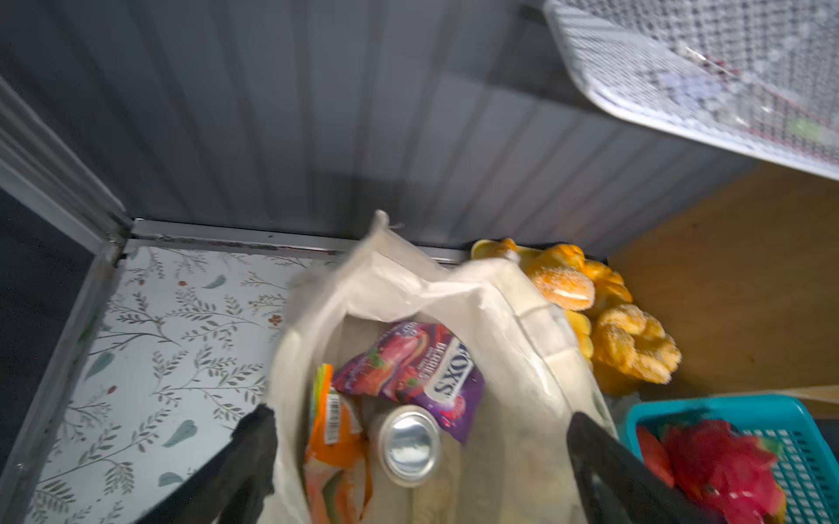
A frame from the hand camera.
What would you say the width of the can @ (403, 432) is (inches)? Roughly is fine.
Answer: 2 in
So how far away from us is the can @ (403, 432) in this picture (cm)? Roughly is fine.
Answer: 25 cm
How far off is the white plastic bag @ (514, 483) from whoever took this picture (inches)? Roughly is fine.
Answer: 10 in
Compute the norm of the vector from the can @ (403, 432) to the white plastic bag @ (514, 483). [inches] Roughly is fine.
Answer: 4 in
